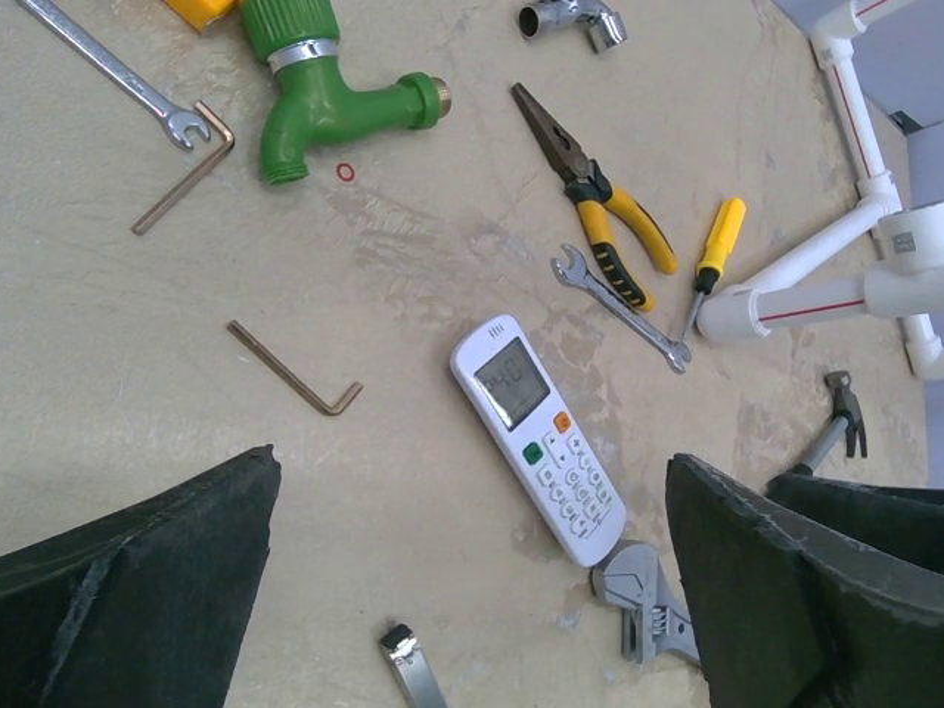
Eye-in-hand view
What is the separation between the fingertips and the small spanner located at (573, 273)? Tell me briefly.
About 25.5 cm straight-line.

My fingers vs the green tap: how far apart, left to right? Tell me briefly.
Maybe 7.1 cm to the left.

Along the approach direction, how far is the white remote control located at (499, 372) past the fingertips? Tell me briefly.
12.8 cm along the approach axis.

